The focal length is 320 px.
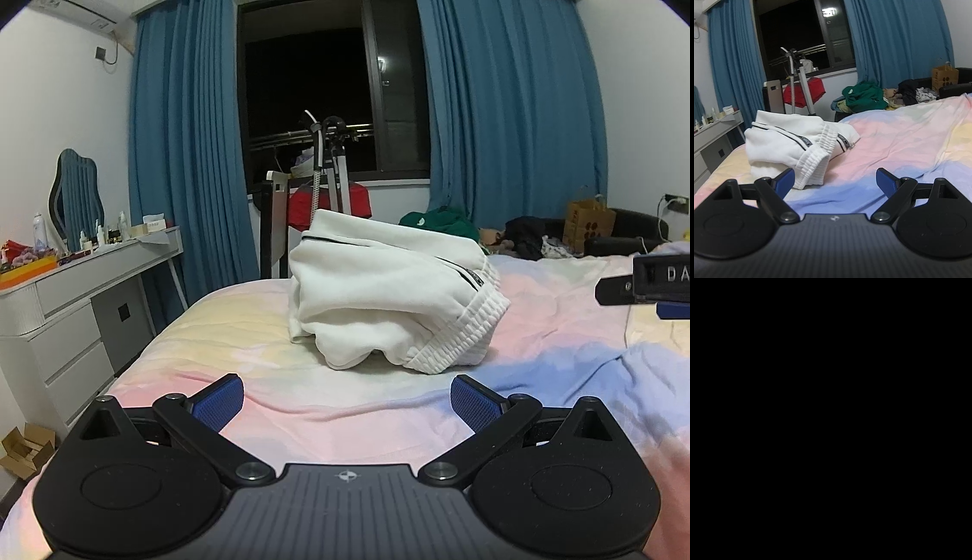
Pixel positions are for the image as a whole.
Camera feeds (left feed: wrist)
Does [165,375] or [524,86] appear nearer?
[165,375]

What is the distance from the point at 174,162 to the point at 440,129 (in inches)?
61.58

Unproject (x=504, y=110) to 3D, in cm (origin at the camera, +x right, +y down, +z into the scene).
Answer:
(91.2, -112.1, 150.8)

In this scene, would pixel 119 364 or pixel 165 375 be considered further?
pixel 119 364

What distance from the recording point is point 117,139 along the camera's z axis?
1437 millimetres

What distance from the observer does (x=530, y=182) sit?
1.620 m

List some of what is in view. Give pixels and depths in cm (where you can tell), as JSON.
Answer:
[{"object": "white dressing table", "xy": [65, 302]}, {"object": "pastel rainbow bedspread", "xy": [540, 358], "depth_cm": 36.4}]

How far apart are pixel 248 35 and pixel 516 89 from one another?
70.13 inches

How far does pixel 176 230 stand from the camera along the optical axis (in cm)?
165.0

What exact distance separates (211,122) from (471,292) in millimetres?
1857

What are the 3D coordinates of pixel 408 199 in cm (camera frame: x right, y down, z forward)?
(33.7, -57.7, 177.4)

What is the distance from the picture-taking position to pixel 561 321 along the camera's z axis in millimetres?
447

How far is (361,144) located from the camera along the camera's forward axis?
1.856m

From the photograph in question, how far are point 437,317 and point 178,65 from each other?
2.199 m

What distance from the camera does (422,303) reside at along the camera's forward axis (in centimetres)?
33.1

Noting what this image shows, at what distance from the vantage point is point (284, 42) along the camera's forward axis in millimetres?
1594

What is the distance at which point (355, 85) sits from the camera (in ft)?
5.578
